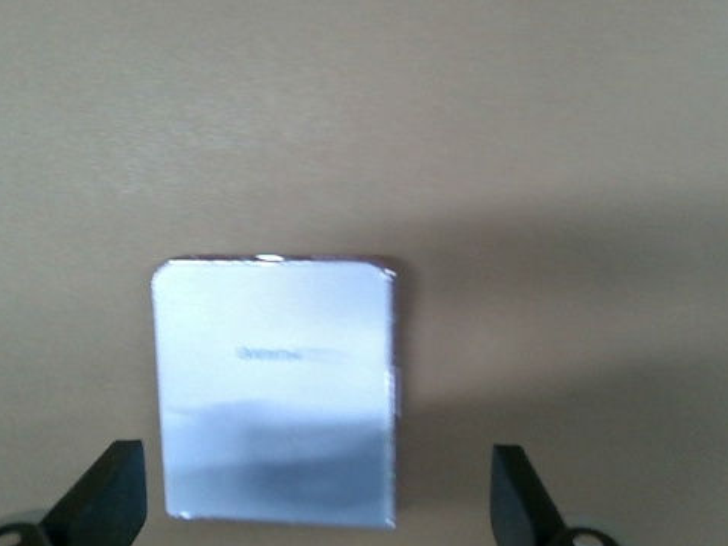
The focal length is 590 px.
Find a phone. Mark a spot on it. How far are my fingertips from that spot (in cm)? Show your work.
Where the fingertips would meet: pixel (324, 459), depth ≈ 16.4 cm
Phone: pixel (276, 368), depth ≈ 17.7 cm
Forward = object depth − fingertip depth = 17.7 − 16.4 = 1.3 cm
Right of the fingertips ≈ -1.5 cm
Down from the fingertips ≈ -2.3 cm
Straight-line distance = √(forward² + right² + down²) = √(1.3² + (-1.5)² + (-2.3)²) = 3.0 cm
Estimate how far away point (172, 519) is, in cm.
20.4
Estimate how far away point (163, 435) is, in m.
0.18
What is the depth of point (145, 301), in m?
0.20
